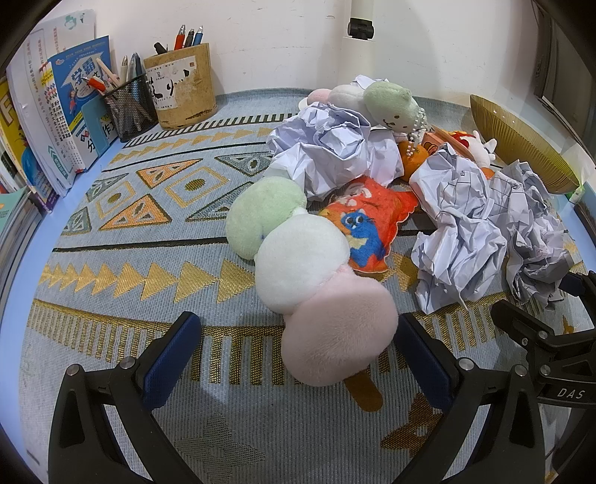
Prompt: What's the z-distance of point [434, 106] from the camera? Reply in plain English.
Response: Relative to the camera, point [434, 106] sits at a depth of 330 mm.

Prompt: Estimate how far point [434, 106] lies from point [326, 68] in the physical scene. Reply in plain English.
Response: The distance separating point [326, 68] and point [434, 106] is roughly 226 mm.

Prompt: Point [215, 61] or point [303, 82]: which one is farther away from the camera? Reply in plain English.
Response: Of the two, point [215, 61] and point [303, 82], the farther is point [303, 82].

